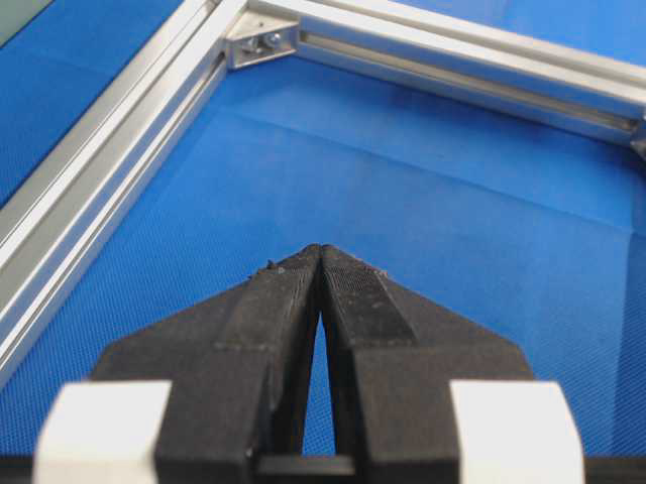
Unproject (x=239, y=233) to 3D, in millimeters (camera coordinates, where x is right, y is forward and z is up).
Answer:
(-31, 277, 2)

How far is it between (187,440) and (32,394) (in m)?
0.190

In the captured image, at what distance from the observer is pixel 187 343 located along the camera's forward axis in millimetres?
78

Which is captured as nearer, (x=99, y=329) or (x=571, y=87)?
(x=99, y=329)

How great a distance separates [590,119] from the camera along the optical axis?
0.316 m

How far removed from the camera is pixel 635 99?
29.5 centimetres

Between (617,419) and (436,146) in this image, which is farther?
(436,146)

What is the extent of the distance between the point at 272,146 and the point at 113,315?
0.112 meters

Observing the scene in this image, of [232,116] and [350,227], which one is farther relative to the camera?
[232,116]

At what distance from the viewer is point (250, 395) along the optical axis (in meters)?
0.068

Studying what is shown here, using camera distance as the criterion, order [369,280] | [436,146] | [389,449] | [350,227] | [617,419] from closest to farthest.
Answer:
[389,449] → [369,280] → [617,419] → [350,227] → [436,146]

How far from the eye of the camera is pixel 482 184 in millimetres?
303

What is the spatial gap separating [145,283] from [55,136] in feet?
0.329

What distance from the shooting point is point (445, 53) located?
31.7 centimetres

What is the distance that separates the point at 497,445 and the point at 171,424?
0.105 ft

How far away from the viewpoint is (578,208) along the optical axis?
297 mm

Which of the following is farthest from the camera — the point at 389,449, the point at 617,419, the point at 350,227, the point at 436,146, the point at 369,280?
the point at 436,146

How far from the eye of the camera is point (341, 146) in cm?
31.3

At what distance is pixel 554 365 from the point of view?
0.246 m

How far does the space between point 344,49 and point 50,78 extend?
155mm

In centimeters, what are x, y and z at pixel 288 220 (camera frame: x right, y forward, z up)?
(-1.0, 28.3, 0.8)

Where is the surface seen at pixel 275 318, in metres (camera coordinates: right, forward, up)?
(-0.005, 0.091, -0.011)

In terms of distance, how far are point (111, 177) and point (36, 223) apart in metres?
0.035
